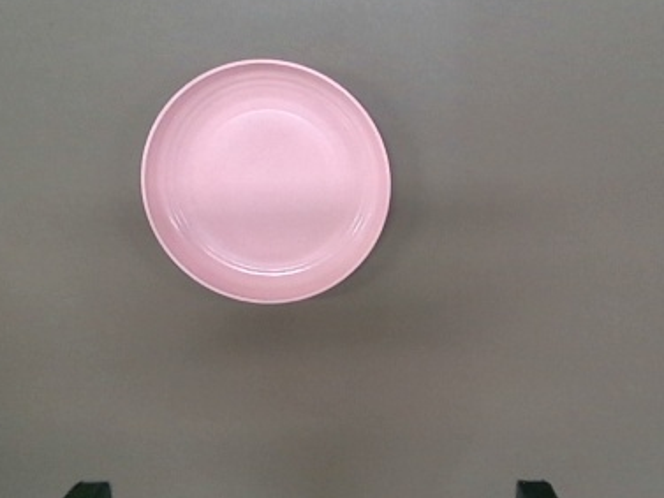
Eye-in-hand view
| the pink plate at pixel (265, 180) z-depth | 568 millimeters |
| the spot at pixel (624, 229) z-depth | 579 millimeters |
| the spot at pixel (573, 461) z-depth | 642 millimeters |
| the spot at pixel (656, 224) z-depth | 578 millimeters |
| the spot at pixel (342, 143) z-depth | 555 millimeters |
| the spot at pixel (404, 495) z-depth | 653 millimeters |
